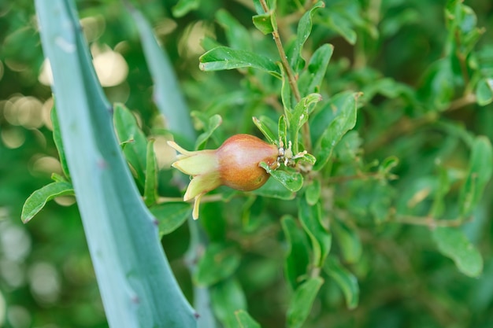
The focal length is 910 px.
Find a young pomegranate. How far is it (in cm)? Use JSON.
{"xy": [226, 166], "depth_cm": 41.2}
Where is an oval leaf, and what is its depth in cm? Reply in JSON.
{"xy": [236, 60], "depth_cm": 42.0}
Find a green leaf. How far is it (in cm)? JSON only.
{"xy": [132, 140], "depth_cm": 44.9}
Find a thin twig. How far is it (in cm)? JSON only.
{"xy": [429, 221], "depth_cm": 55.3}
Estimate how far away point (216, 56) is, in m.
0.419
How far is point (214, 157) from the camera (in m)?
0.414
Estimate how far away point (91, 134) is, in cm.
39.6
